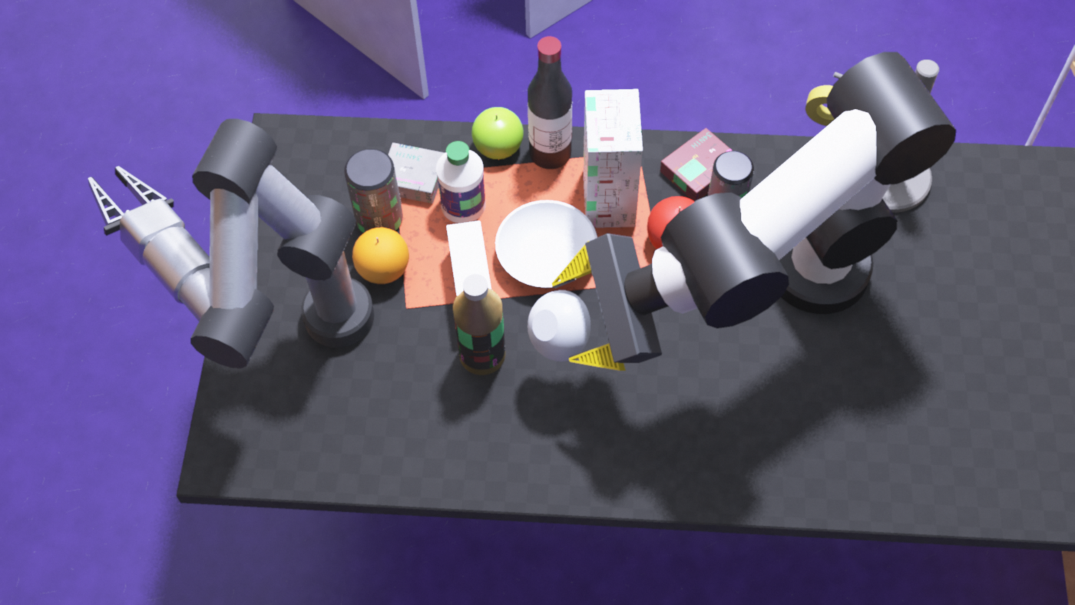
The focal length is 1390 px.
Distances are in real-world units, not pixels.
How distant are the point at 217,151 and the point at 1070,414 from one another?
3.604 ft

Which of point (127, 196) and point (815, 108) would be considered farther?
point (127, 196)

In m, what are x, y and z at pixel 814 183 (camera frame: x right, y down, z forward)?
(0.307, -0.131, 1.538)

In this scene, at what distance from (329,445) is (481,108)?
1216 mm

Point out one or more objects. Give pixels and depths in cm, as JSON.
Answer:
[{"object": "can", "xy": [373, 190], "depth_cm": 180.2}, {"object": "bottle", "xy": [550, 109], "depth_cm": 183.6}]

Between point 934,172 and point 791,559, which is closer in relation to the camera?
point 934,172

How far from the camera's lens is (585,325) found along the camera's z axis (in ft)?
5.492

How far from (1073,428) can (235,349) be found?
103.9cm

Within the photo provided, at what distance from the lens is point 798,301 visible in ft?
5.978

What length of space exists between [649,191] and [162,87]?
1335mm

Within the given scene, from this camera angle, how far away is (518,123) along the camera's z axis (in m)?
1.933

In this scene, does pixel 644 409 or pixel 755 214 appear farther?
pixel 644 409

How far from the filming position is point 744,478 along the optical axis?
1724 millimetres

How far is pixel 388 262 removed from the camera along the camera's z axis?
181.6cm

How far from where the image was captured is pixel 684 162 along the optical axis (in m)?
1.929

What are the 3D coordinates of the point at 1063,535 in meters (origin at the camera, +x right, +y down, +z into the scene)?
(0.638, 0.282, 1.682)

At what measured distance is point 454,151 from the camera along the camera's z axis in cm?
181.6

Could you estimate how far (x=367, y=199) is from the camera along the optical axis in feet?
5.964
